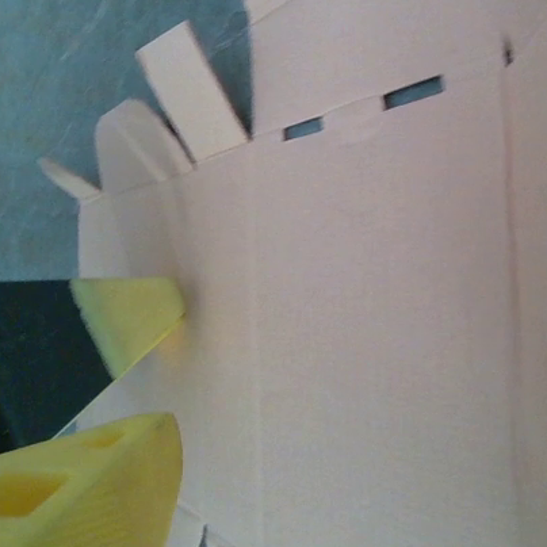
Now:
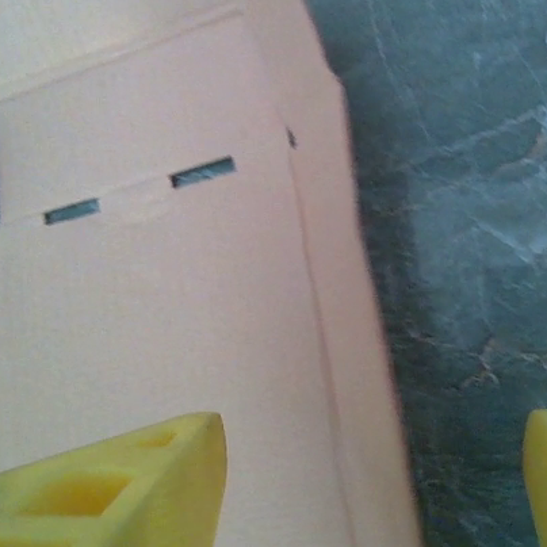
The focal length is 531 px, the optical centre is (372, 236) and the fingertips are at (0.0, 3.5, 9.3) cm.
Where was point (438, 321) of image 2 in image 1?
out of view
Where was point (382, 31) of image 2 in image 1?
out of view
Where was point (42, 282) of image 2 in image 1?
[281, 191]
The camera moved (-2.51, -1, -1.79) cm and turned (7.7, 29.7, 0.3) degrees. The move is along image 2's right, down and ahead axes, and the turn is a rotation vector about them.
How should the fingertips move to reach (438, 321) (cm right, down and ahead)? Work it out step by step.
In image 1: out of view, so can't triangulate
Depth by eye ≈ 12.8 cm
Right of the camera = (x − centre x) × depth ÷ focal length = (438 − 372) × 12.8 ÷ 531 = 1.6 cm
Down from the camera = (y − centre y) × depth ÷ focal length = (321 − 236) × 12.8 ÷ 531 = 2.0 cm
Offset = (right, down, depth) − fingertips = (1.6, 2.0, 12.8) − (0.0, 3.5, 9.3) = (1.6, -1.5, 3.5) cm
Would the fingertips close on that exact spot? no
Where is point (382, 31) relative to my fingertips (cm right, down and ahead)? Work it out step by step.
In image 1: out of view, so can't triangulate
Depth by eye ≈ 14.1 cm
Right of the camera = (x − centre x) × depth ÷ focal length = (382 − 372) × 14.1 ÷ 531 = 0.3 cm
Down from the camera = (y − centre y) × depth ÷ focal length = (31 − 236) × 14.1 ÷ 531 = -5.4 cm
Offset = (right, down, depth) − fingertips = (0.3, -5.4, 14.1) − (0.0, 3.5, 9.3) = (0.3, -8.9, 4.8) cm
Would the fingertips close on that exact spot? no
